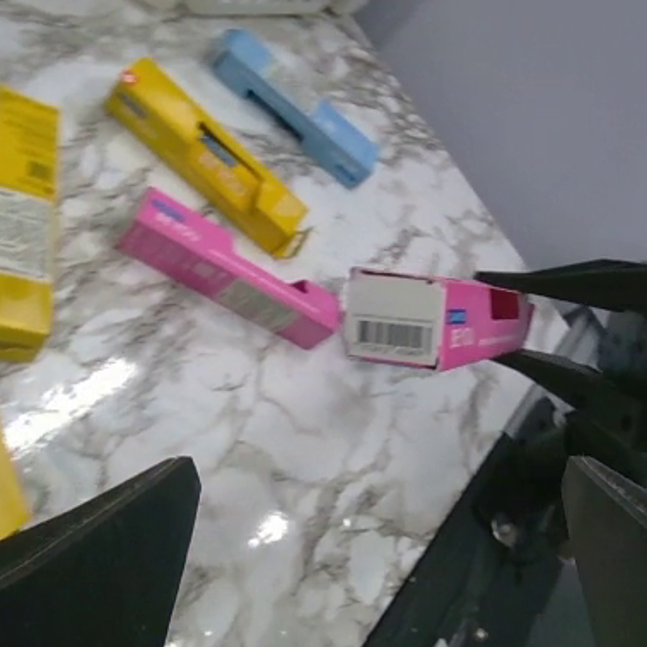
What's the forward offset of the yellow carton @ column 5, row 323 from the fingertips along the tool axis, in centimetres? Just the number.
16.2
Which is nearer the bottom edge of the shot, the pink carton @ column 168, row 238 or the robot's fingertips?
the robot's fingertips
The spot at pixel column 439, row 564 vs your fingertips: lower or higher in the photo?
lower
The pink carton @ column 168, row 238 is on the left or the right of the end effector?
left
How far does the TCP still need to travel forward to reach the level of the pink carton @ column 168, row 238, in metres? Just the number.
0.268
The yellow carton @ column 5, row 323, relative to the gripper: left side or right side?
left
